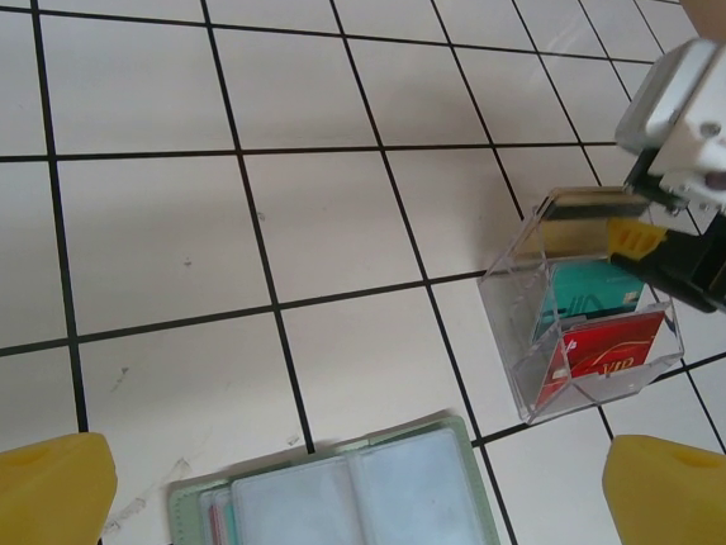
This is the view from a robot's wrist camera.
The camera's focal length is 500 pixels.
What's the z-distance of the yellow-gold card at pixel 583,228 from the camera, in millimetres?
about 306 mm
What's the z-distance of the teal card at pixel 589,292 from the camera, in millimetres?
about 305 mm
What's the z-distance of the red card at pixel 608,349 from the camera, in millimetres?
about 307 mm
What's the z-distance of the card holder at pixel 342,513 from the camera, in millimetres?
about 243 mm
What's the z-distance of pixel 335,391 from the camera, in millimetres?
about 269 mm
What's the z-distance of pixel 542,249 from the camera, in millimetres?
about 289 mm
